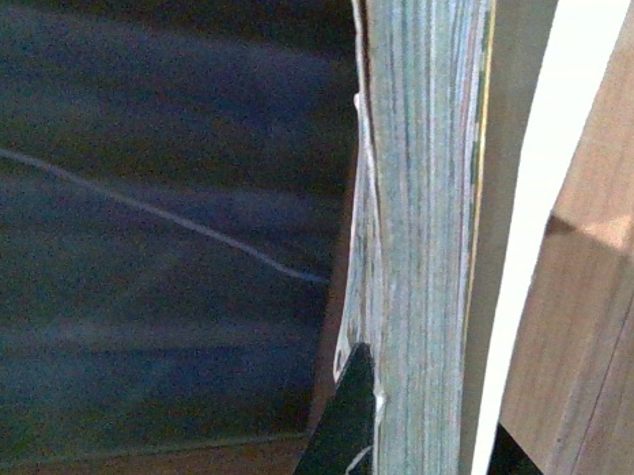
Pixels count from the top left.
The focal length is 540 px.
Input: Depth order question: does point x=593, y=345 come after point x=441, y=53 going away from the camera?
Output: yes
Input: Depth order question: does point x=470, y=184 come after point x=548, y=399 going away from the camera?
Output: no
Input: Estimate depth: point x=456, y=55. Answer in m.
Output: 0.060 m
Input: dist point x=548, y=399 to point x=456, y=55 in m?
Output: 0.250 m
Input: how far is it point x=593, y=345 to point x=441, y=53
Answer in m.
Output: 0.229 m
